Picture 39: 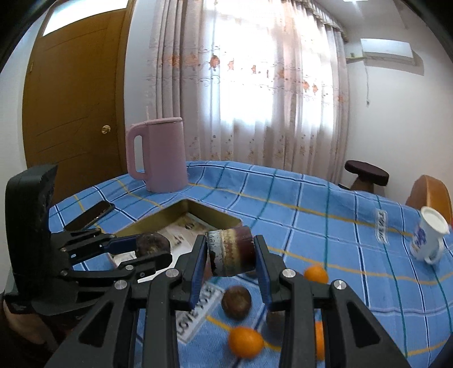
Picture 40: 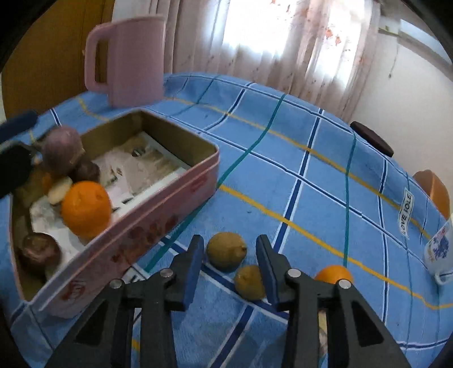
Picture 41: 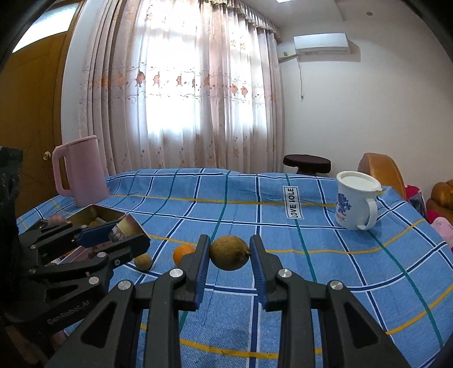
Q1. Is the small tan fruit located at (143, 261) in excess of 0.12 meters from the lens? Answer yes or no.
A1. Yes.

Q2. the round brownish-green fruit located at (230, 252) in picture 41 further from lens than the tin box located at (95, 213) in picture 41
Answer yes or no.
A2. No.

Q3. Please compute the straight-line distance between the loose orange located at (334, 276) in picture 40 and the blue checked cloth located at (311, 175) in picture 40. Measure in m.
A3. 0.149 meters.

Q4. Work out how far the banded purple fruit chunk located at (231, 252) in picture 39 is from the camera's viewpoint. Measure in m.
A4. 0.103 meters.

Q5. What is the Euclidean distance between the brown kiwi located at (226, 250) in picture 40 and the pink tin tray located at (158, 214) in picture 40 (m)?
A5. 0.052 meters.

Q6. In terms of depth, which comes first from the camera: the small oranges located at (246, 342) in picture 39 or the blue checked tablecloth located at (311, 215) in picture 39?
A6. The small oranges.

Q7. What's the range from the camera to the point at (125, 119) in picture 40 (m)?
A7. 0.181 meters.

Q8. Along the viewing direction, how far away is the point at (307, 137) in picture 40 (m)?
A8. 0.260 meters.

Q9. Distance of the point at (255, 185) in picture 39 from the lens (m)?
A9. 0.470 meters.

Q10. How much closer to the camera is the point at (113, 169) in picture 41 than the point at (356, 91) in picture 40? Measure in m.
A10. 0.430 meters.

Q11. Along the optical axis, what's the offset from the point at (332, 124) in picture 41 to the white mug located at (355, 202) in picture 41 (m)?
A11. -1.655 meters.

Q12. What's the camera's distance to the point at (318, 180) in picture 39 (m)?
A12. 0.419 meters.

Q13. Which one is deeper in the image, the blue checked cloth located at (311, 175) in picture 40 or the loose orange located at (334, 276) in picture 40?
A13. The blue checked cloth.

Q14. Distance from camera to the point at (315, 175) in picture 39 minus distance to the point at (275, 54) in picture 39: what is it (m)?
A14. 0.893 meters.

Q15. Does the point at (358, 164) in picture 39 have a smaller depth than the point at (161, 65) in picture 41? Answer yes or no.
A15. No.

